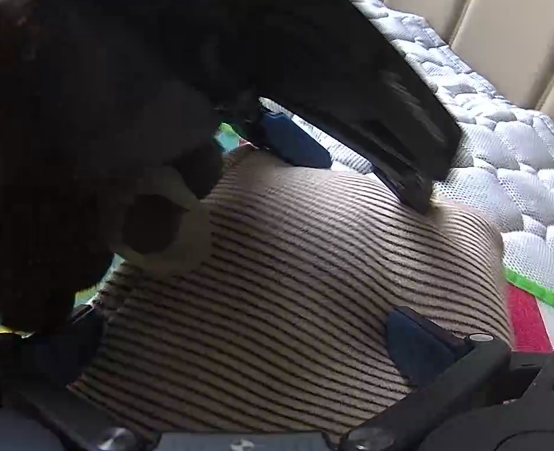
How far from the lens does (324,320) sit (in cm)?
12.0

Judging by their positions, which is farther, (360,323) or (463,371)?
(360,323)

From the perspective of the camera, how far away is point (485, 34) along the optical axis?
529 mm

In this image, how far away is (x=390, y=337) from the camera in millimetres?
120

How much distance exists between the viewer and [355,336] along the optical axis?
12.0 centimetres

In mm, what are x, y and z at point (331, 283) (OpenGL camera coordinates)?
(16, -17, -127)

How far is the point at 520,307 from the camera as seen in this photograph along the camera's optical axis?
23.5 centimetres

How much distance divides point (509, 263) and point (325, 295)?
0.209 meters

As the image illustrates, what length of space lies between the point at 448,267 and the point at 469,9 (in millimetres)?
568

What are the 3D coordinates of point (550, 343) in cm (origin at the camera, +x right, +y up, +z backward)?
(16.5, -7.1, -22.0)

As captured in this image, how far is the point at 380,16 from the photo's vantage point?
601 mm

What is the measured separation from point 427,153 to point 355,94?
1.15 inches

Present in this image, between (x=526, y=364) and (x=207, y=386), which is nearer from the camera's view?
(x=526, y=364)

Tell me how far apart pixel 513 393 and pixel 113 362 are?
0.097m

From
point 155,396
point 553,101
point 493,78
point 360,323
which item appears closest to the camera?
point 155,396

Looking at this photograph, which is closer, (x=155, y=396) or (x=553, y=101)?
(x=155, y=396)

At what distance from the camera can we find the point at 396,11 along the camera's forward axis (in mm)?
642

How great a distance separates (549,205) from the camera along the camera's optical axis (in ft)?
1.111

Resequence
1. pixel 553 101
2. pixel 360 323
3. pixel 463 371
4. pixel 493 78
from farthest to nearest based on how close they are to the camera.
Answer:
pixel 493 78
pixel 553 101
pixel 360 323
pixel 463 371

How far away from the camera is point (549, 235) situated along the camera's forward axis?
12.24 inches

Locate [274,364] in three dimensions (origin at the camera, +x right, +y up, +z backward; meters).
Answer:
(0.000, -0.036, -0.111)

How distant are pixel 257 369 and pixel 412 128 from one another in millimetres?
79

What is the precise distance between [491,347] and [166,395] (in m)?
0.078
